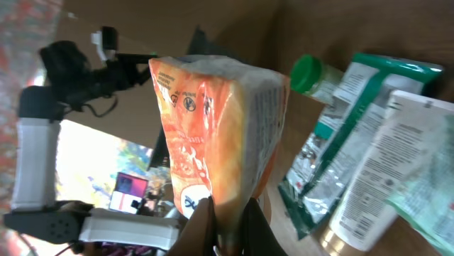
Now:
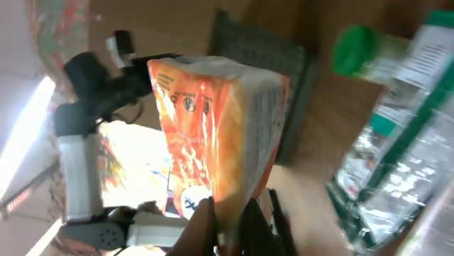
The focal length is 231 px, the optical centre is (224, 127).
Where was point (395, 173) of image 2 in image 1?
[331, 167]
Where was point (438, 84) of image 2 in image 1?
[360, 102]
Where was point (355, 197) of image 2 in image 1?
[300, 190]
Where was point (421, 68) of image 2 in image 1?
[350, 90]
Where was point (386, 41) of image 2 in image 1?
[327, 69]
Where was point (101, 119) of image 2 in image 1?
[70, 108]
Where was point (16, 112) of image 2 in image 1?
out of view
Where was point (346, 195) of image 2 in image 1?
[294, 189]
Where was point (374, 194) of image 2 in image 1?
[316, 185]
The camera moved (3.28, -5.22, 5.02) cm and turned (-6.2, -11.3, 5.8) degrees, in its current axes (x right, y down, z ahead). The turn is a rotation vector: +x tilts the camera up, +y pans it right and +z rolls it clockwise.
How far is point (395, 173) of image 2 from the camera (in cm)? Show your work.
In image 1: (331, 167)
Lens distortion: small
Without the rotation = (331, 167) rotated by (6.2, 11.3, -5.8) degrees = (394, 130)
Disparity in y = 130 - 173 = -43 px
Pixels from centre = 130 - 127 = 3 px
Depth = (focal length × move down - pixels from centre × move ahead) / disparity = (231 × (-5.22) - 3 × 5.02) / (-43) = (-1205.82 - 15.06) / (-43) = -1220.88 / (-43) = 28.4 cm
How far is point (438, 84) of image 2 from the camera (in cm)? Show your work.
In image 1: (360, 102)
Lens distortion: small
Without the rotation = (360, 102) rotated by (6.2, 11.3, -5.8) degrees = (429, 51)
Disparity in y = 51 - 84 = -33 px
Pixels from centre = 51 - 127 = -76 px
Depth = (focal length × move down - pixels from centre × move ahead) / disparity = (231 × (-5.22) - (-76) × 5.02) / (-33) = (-1205.82 - (-381.52)) / (-33) = -824.3 / (-33) = 25.0 cm
